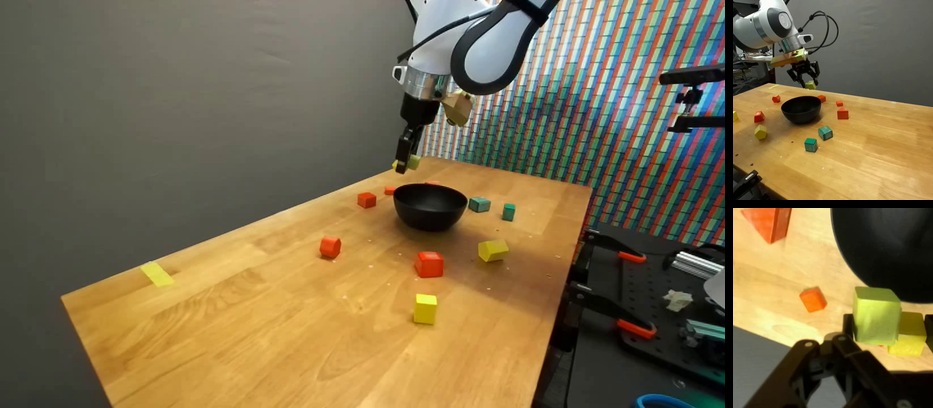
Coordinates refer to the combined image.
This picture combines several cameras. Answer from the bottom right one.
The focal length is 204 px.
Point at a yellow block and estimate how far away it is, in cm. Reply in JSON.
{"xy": [909, 343], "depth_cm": 15.4}
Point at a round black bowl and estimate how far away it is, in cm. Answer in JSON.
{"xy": [926, 255], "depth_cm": 24.4}
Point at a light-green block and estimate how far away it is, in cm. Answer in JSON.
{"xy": [875, 322], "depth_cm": 14.0}
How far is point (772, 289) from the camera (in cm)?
32.7
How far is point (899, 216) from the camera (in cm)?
22.9
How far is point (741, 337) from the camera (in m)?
0.41
